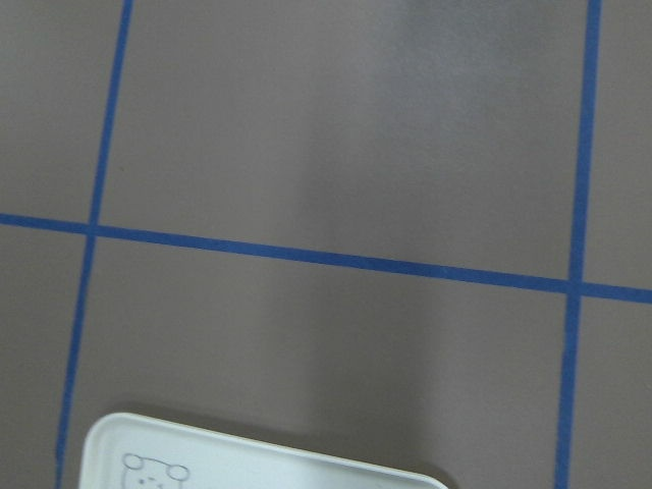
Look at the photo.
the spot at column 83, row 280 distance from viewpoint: 421 millimetres
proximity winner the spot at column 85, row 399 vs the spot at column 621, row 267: the spot at column 621, row 267
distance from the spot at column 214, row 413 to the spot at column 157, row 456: 60 millimetres
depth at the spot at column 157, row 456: 390 millimetres
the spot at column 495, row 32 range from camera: 376 millimetres
